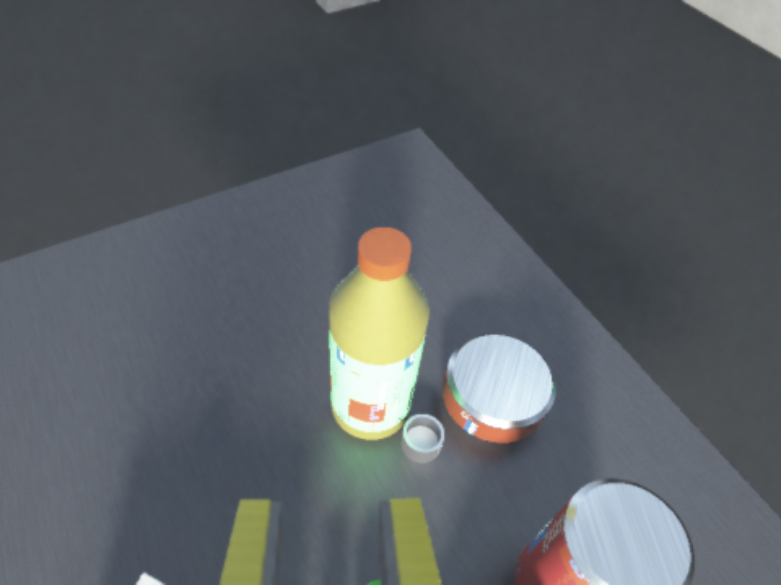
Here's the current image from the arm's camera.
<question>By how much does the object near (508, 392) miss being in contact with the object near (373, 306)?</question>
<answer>around 0.027 meters</answer>
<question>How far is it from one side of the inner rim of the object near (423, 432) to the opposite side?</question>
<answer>around 0.026 meters</answer>
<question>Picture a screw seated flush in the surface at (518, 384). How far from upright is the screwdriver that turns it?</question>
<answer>around 0 degrees</answer>
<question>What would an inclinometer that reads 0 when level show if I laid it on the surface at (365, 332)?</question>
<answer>around 63 degrees</answer>
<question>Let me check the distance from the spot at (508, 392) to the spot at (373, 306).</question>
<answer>around 0.167 meters</answer>
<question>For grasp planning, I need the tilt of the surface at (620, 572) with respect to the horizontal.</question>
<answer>around 0 degrees</answer>
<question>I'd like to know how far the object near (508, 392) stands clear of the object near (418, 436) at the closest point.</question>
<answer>around 0.018 meters</answer>
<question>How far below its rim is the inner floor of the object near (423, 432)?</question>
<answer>around 0.016 meters</answer>
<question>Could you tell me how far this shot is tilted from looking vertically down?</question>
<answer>around 38 degrees</answer>
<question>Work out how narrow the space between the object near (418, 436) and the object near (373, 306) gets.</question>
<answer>around 0.005 meters</answer>
